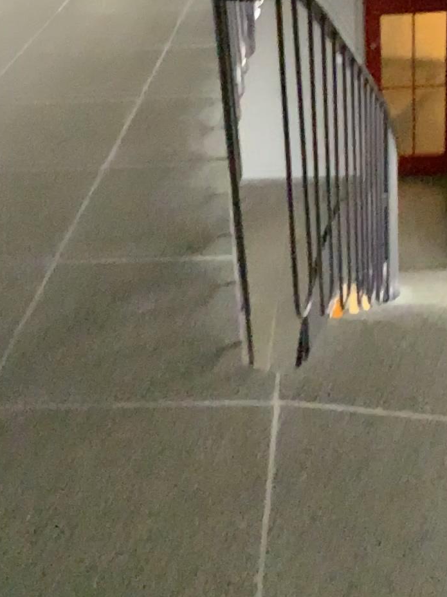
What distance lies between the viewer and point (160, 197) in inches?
132

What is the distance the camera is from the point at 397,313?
9.08ft

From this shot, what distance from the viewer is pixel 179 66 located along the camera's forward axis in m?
4.45

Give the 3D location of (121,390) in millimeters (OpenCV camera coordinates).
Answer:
(-235, 211, 2443)

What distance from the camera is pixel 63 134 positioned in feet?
12.8

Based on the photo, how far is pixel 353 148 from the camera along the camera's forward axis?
3142 mm

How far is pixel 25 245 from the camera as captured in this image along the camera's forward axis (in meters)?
3.13

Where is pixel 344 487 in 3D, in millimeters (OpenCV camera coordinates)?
(242, 374, 2091)

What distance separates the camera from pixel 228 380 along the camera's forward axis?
2441 mm

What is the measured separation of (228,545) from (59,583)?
0.31 meters

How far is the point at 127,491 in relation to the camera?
7.02 feet

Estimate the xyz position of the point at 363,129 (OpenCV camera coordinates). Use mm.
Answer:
(437, -526, 3166)

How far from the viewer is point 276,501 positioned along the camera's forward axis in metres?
2.07
